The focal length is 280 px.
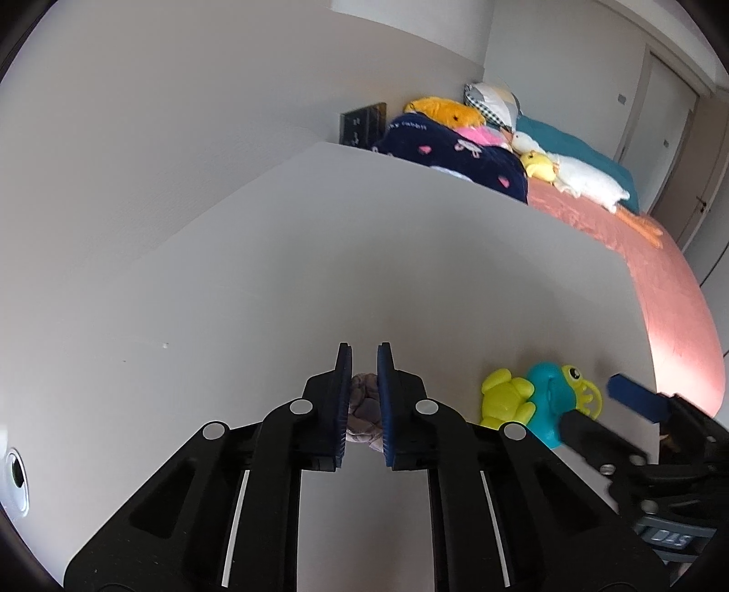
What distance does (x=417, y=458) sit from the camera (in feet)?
0.21

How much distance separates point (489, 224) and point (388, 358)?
8.98 inches

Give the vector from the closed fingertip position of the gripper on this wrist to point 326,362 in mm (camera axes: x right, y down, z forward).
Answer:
(-23, 7, 30)

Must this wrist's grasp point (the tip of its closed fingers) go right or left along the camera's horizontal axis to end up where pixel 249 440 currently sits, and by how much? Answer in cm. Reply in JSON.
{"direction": "left", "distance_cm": 3.4}

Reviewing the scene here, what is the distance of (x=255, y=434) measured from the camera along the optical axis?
0.230 feet

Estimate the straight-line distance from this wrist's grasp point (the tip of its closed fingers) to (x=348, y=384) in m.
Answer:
0.04

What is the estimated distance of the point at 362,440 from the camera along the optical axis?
10.4 centimetres

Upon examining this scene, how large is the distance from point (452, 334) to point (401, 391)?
0.10 m

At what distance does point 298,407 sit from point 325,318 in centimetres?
10.7

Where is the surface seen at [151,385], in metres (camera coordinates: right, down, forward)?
(-0.137, 0.060, 0.132)

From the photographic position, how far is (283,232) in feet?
0.77

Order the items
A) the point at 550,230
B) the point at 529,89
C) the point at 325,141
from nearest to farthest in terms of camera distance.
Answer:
the point at 550,230 → the point at 325,141 → the point at 529,89

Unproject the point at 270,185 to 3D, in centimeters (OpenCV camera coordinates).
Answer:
(-10.9, -12.0, 29.0)

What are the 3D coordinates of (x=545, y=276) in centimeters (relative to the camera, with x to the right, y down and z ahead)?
(16.8, -1.5, 22.9)

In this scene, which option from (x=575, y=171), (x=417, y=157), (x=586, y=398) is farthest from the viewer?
(x=575, y=171)

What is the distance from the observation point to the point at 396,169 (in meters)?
0.34

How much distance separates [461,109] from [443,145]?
0.25m

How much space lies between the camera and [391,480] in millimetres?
118

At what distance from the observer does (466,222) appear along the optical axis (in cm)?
27.0

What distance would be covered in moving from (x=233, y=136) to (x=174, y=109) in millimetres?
83

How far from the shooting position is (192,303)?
0.18 m

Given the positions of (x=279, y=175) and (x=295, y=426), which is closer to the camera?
(x=295, y=426)

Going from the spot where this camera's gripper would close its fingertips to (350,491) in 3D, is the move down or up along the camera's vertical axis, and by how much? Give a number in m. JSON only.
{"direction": "down", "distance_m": 0.063}

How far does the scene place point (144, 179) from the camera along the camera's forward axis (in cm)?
17.0

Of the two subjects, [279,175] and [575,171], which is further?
[575,171]

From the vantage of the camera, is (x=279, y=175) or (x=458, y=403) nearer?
(x=458, y=403)

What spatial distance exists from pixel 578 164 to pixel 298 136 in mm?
1515
